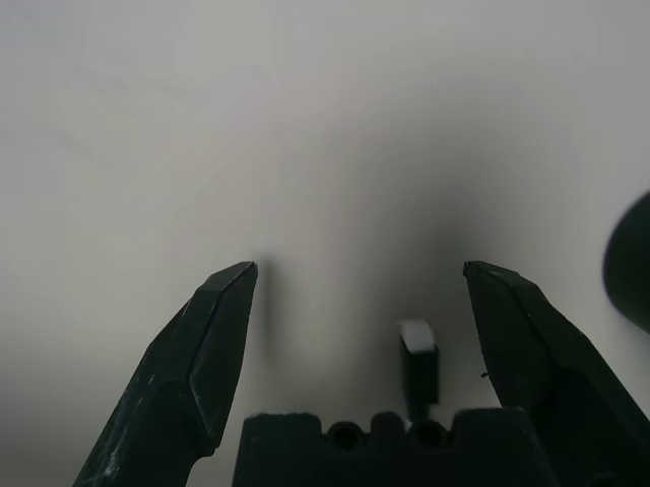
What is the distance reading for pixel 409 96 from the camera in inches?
4.92

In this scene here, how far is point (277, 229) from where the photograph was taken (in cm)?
13.5

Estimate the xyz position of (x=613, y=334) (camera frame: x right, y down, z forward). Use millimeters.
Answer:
(114, 36, 155)

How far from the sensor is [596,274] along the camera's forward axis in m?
0.15

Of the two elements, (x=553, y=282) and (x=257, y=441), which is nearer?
(x=257, y=441)

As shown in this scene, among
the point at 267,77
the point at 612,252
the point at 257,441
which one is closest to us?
the point at 257,441

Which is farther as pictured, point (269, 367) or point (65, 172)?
point (269, 367)

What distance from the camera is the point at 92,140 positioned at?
0.12 metres

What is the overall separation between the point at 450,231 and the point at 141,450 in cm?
11.1

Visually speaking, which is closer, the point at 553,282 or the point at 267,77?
the point at 267,77

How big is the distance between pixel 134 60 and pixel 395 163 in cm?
8.5

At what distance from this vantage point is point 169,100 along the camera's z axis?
121 millimetres

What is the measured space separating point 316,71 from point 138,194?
68 mm

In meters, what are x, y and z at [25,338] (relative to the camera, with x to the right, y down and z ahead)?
(-0.105, 0.034, 0.142)

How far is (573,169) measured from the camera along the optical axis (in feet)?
0.44

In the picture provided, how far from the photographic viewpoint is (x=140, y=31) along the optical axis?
115 mm

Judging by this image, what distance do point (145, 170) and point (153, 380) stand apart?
0.08 metres

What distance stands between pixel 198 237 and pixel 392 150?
0.230 feet

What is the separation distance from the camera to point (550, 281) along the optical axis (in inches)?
5.78

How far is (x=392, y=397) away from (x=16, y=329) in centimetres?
14.0

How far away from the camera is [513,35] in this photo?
12.1cm

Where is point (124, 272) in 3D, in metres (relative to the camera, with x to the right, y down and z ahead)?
(-0.067, 0.010, 0.137)

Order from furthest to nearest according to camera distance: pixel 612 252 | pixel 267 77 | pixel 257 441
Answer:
pixel 612 252 → pixel 267 77 → pixel 257 441
